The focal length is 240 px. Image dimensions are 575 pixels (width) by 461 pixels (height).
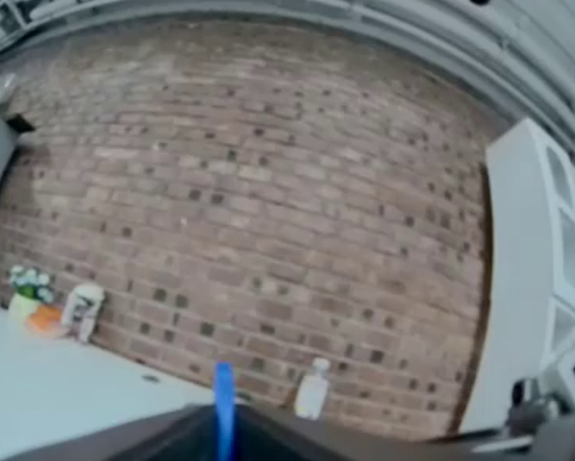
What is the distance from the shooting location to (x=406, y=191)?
89.1cm

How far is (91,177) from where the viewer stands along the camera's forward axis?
2.385ft

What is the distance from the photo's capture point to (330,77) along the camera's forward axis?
3.381ft

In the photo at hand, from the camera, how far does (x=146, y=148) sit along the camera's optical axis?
0.79 metres

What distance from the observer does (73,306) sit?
48.3 cm

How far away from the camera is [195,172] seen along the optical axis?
2.568 ft

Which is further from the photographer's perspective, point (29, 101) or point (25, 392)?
point (29, 101)

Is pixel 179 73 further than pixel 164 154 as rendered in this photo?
Yes

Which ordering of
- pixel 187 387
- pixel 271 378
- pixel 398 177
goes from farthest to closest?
pixel 398 177 > pixel 271 378 > pixel 187 387

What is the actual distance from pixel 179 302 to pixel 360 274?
22.42 inches

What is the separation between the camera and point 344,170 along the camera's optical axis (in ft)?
2.85

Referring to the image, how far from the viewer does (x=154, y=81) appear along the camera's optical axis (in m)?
0.91

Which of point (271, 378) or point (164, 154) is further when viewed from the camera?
point (164, 154)

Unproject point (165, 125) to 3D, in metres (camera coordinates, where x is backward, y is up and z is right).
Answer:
(-0.836, 0.432, -0.442)

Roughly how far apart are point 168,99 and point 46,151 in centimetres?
62.0

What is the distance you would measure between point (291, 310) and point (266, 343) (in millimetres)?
124

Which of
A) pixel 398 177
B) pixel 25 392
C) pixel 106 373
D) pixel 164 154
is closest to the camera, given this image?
pixel 25 392

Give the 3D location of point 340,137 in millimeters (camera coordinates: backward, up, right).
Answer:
(-917, 345, 201)

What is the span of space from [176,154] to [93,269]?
50.7cm

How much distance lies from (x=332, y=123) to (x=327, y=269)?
563 mm

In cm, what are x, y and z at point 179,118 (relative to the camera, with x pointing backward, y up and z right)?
(-85.3, 45.4, -38.9)

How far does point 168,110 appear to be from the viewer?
861 mm

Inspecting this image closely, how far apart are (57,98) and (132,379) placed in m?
1.44
